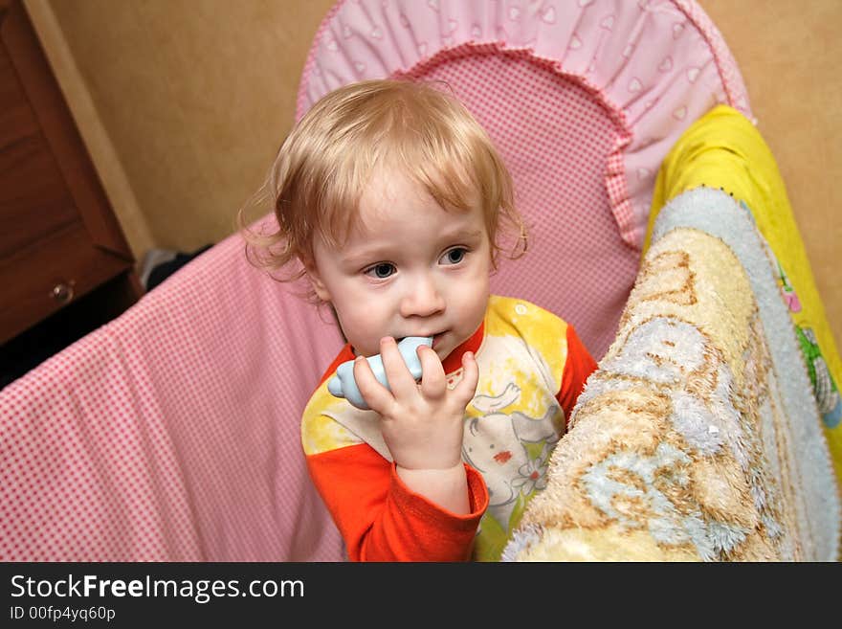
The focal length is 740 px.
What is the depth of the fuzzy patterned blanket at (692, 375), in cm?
54.5
